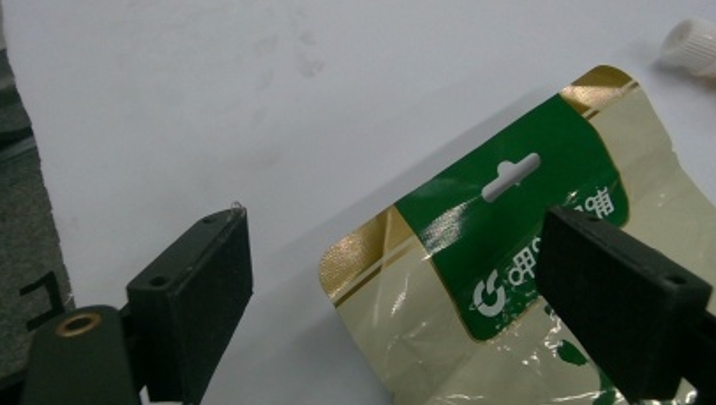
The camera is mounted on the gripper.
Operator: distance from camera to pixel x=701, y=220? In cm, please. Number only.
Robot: 13.5
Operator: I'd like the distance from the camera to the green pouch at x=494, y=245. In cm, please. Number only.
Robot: 11.4
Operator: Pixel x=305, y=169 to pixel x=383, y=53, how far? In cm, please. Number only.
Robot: 7.6
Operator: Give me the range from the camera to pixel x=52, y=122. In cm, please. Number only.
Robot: 17.2
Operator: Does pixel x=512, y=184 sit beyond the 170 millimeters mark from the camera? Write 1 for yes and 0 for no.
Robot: 0
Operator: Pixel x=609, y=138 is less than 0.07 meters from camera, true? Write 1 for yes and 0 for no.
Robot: 0
